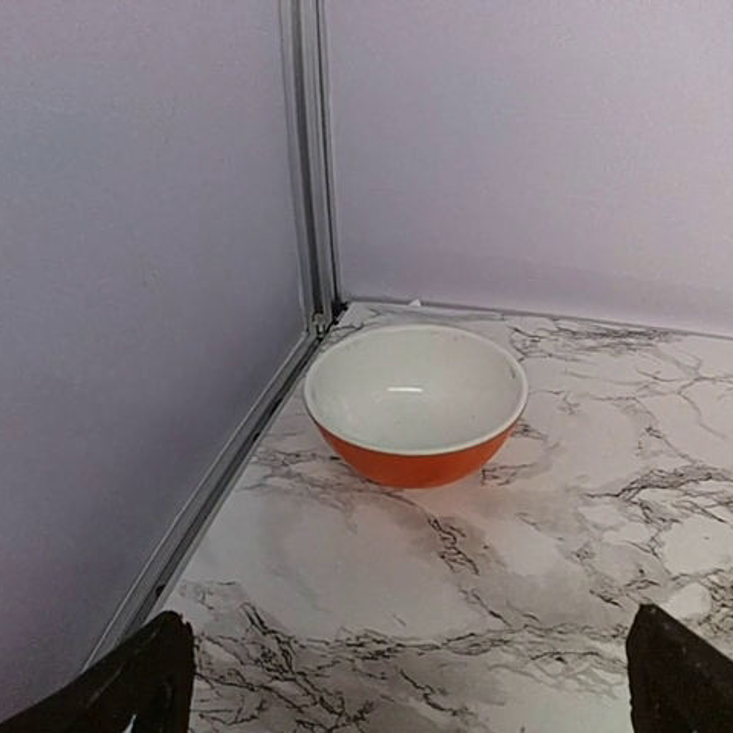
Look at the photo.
How far does the orange-and-white bowl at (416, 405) sit to either side of the jaws, in millimeters?

right by 6 mm

how far do I still have to push forward to be even with the orange-and-white bowl
Report lengths in millimeters.

210 mm

